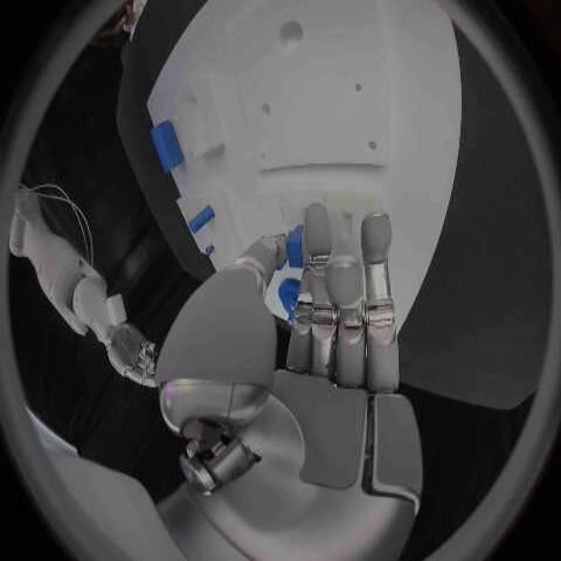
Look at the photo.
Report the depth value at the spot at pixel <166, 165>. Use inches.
6.5 inches
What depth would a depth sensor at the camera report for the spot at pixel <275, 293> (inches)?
10.3 inches
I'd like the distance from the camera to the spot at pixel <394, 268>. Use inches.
4.9 inches
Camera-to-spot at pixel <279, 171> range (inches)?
5.1 inches
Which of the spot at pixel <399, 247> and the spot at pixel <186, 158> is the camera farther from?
the spot at pixel <186, 158>
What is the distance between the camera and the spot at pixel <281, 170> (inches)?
5.1 inches
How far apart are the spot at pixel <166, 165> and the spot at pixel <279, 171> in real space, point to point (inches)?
6.9 inches
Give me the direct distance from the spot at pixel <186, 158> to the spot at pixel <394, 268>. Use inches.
11.2 inches
